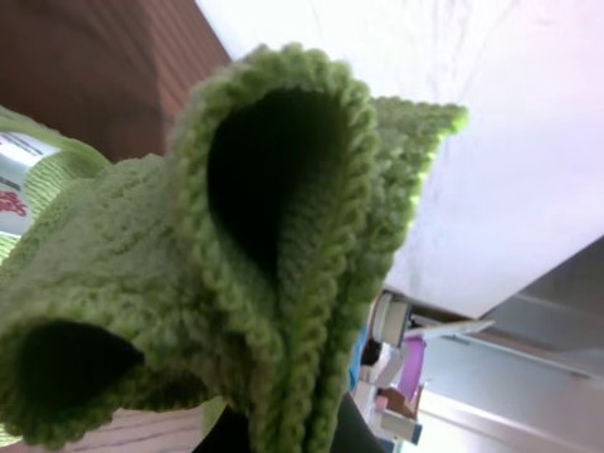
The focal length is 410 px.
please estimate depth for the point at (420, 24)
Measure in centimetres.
Roughly 28 centimetres from the viewpoint.
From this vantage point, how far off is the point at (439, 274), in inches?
40 inches, roughly.
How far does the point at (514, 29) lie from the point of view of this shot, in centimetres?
It's 26 centimetres away.
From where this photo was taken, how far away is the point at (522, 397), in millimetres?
It's roughly 2934 millimetres from the lens.
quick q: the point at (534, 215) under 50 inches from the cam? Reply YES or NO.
YES
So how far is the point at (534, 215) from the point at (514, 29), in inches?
~13 inches
